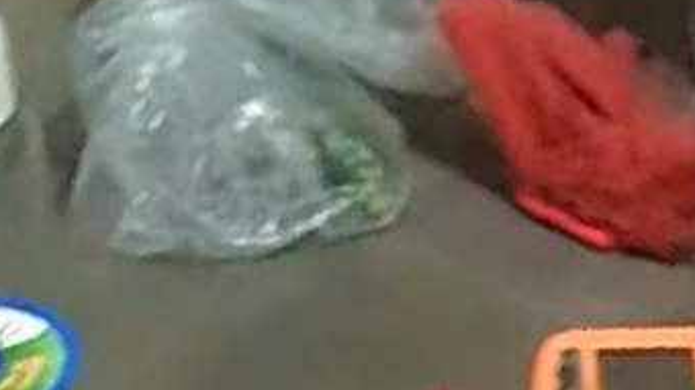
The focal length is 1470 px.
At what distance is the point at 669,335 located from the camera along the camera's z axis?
423 millimetres

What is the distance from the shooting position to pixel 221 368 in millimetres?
512

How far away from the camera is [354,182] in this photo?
0.567m

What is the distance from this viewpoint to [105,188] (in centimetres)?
55.5

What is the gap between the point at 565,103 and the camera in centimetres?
58.3

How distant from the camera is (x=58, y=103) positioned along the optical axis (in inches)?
25.09

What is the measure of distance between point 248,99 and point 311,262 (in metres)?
0.071

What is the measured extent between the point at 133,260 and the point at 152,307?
0.023 meters

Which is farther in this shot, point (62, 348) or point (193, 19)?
point (193, 19)

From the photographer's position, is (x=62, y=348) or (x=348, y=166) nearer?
(x=62, y=348)

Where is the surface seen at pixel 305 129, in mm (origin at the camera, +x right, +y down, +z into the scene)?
(-16, -25, 571)

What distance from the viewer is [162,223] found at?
1.808ft

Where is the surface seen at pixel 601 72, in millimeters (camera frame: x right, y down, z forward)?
(99, -48, 570)

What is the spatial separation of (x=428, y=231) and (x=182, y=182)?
9.9cm

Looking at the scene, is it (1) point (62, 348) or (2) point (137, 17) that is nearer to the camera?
(1) point (62, 348)

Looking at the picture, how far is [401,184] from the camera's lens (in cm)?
57.9

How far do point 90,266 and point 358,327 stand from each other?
4.05 inches

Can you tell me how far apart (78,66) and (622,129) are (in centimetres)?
21.1

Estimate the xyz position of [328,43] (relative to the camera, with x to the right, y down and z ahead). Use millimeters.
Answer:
(-8, -63, 611)

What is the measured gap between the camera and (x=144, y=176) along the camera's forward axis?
1.821 feet

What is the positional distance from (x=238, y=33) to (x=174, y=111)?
0.043m
